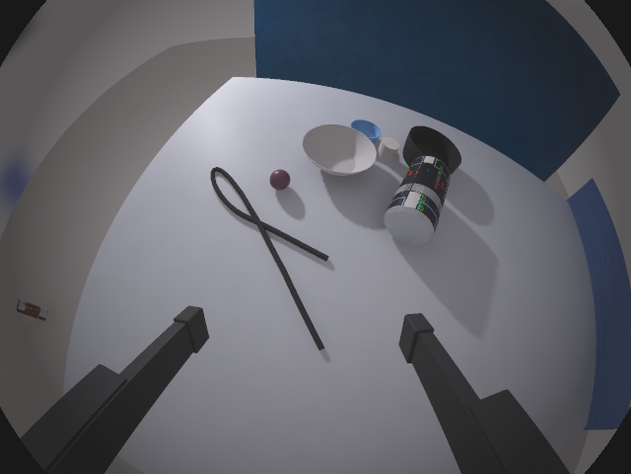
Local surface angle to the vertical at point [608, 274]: 0°
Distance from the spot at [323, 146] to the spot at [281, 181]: 4.3 in
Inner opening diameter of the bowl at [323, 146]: 4.2 in
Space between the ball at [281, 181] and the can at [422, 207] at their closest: 5.1 in
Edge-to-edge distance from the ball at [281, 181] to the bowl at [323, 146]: 1.3 in
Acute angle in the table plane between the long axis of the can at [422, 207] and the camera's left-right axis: 57°
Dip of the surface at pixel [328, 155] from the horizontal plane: 0°
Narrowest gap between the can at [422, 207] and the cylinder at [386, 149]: 1.3 in
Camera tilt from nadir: 27°
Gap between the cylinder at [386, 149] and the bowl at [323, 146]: 0.8 in
